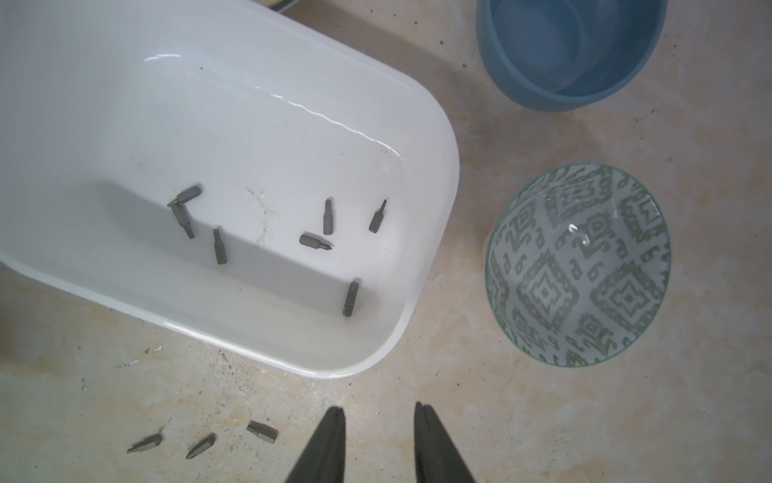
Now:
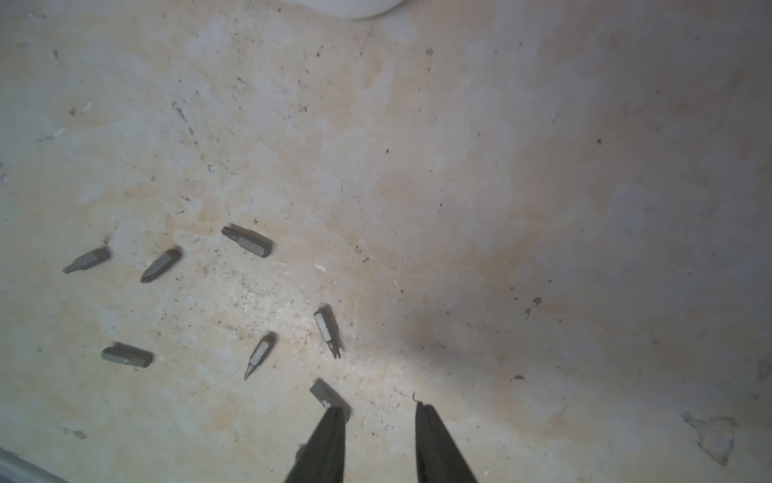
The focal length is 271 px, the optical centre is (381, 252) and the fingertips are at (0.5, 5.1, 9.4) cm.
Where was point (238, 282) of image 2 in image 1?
[253, 455]
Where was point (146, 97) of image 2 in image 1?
[201, 346]
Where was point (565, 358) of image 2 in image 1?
out of view
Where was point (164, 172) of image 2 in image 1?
[209, 389]
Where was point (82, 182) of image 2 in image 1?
[147, 393]
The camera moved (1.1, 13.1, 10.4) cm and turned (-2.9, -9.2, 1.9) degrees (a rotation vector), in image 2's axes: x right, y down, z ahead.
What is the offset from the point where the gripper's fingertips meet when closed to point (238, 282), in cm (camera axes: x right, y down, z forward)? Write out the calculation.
In image 1: (253, 455)
Lens distortion: small, but non-square pixels can throw off triangulation
Depth ≈ 13.9 cm
Right of the camera = (x - centre x) * depth / focal length = (238 - 381) * 13.9 / 271 = -7.3 cm
Down from the camera = (y - centre y) * depth / focal length = (282 - 252) * 13.9 / 271 = 1.5 cm
From the fingertips = (right, down, depth) - fingertips = (-7.3, 1.5, 13.9) - (0.5, 5.1, 9.4) = (-7.8, -3.6, 4.5) cm
Would the fingertips close on that exact spot? no
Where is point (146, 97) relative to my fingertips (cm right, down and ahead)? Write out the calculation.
In image 1: (201, 346)
Lens distortion: small, but non-square pixels can throw off triangulation
Depth ≈ 13.1 cm
Right of the camera ≈ -11.4 cm
Down from the camera ≈ -7.0 cm
From the fingertips = (right, down, depth) - fingertips = (-11.4, -7.0, 13.1) - (0.5, 5.1, 9.4) = (-11.9, -12.1, 3.7) cm
Would the fingertips close on that exact spot? no
